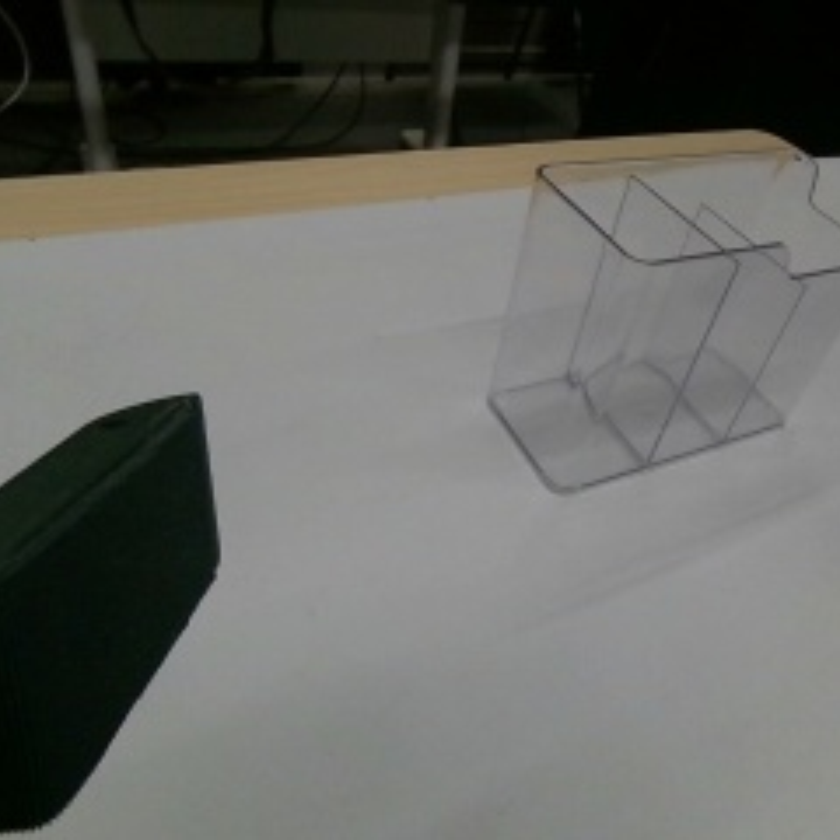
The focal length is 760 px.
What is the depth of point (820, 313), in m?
0.284
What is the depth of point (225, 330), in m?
0.315
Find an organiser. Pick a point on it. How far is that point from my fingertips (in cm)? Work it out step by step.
Where the fingertips would meet: pixel (576, 470), depth ≈ 11.4 cm
Organiser: pixel (694, 278), depth ≈ 22.9 cm
Ahead = object depth - fingertip depth = 22.9 - 11.4 = 11.5 cm
Right of the fingertips ≈ 4.6 cm
Down from the fingertips ≈ -5.0 cm
Total distance = √(ahead² + right² + down²) = √(11.5² + 4.6² + (-5.0)²) = 13.4 cm
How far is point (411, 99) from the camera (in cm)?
209.4
